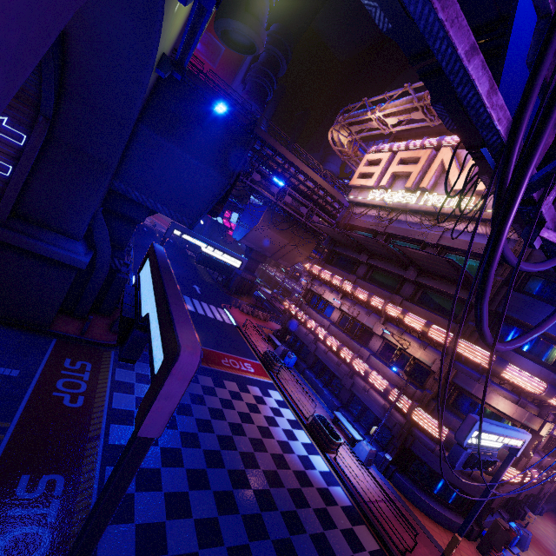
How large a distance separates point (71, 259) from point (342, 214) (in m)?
23.9

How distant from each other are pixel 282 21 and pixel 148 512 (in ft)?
279

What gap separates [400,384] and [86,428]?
17.1 m

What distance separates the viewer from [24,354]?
11.6 m

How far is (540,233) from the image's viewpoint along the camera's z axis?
12.6ft

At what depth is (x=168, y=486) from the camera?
9516 millimetres

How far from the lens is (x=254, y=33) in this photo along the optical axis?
13.4 m

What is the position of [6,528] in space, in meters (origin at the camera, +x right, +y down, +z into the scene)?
(-6.41, 5.92, 6.57)

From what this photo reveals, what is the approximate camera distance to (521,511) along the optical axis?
20.6m

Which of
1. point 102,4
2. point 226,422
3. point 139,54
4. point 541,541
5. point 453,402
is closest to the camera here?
point 102,4

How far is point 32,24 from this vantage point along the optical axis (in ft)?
5.80

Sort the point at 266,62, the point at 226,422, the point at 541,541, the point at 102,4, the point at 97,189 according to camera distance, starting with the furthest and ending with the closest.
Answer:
the point at 266,62 → the point at 541,541 → the point at 226,422 → the point at 97,189 → the point at 102,4

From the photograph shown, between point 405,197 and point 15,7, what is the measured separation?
958 inches

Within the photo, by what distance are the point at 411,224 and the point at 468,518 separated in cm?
1813

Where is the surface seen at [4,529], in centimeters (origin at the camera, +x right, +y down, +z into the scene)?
(-643, 592, 654)

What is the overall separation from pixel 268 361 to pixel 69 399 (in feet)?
47.9

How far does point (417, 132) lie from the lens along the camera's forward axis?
27.7 metres

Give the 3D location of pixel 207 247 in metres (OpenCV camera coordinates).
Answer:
(-4.40, -1.92, 17.27)

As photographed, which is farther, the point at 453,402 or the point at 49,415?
the point at 453,402

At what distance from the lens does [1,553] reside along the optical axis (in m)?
6.16

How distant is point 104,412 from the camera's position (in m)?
11.0

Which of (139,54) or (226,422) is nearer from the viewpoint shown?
(139,54)
